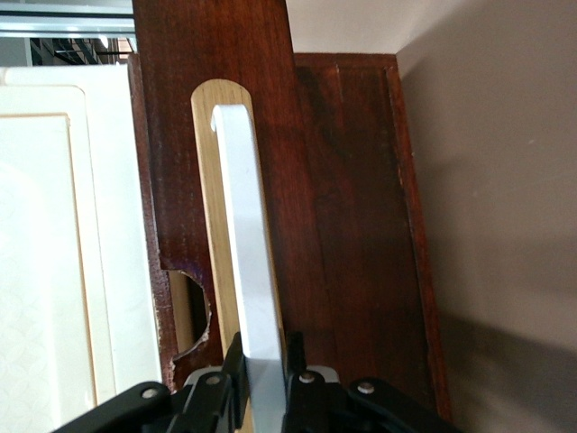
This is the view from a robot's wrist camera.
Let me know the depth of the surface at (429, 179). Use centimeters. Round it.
25 centimeters.

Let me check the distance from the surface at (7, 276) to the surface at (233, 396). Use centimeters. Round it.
19 centimeters.

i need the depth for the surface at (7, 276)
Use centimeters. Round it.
22 centimeters.

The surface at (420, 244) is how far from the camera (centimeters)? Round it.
27 centimeters.

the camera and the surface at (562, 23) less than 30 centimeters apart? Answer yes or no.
Yes.

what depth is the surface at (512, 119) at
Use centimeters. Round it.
18 centimeters.

